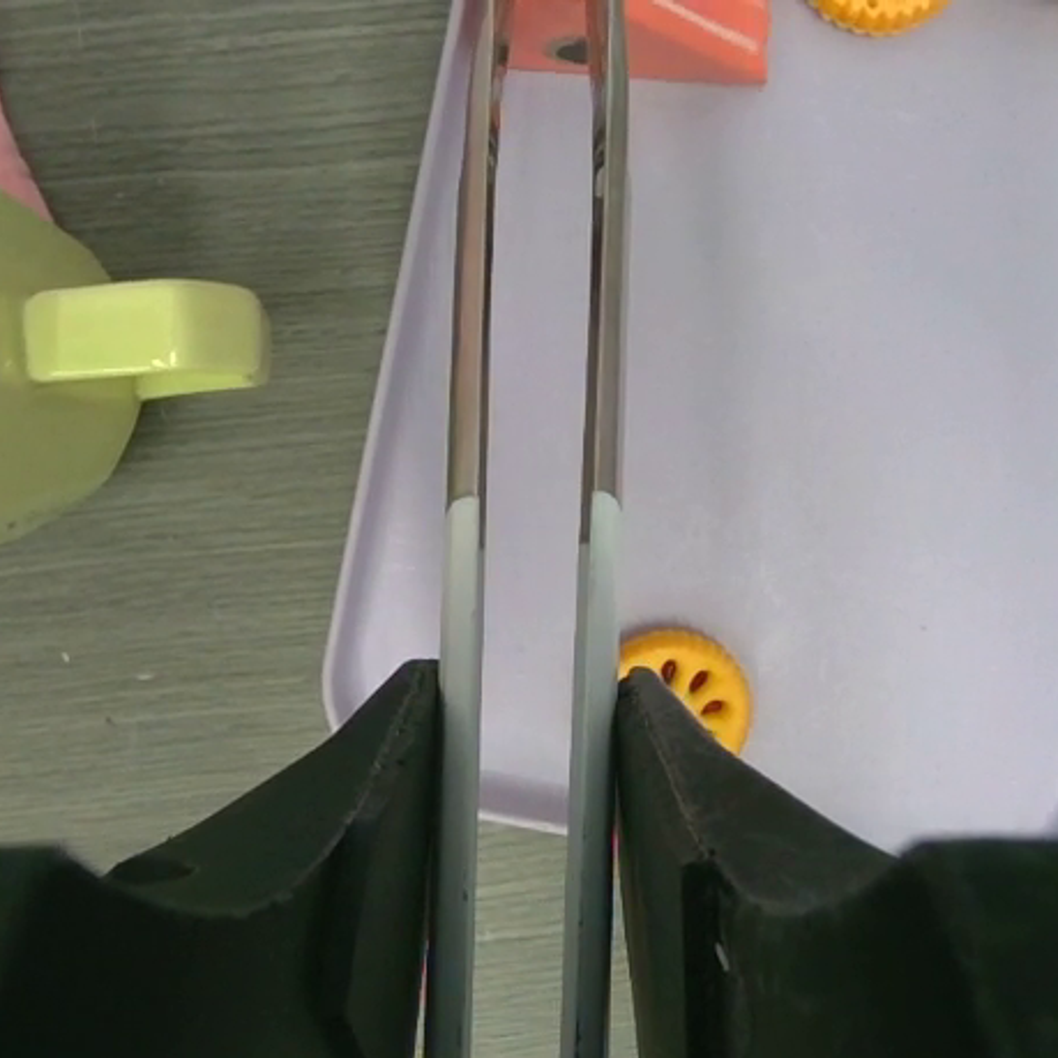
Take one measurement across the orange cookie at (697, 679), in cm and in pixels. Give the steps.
Physical size ≈ 3.8 cm
Edges: (636, 637), (750, 715)
Apparent size = sqrt((750 - 636)^2 + (715 - 637)^2) = 138 px
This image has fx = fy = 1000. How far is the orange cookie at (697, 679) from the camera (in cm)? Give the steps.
Depth = focal length * physical size / apparent size = 1000 * 3.8 / 138 = 27.5 cm
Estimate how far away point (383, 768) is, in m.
0.100
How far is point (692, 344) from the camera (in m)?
0.264
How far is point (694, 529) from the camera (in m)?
0.271
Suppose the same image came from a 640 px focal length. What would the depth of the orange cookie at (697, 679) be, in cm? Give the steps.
Depth = focal length * physical size / apparent size = 640 * 3.8 / 138 = 17.6 cm
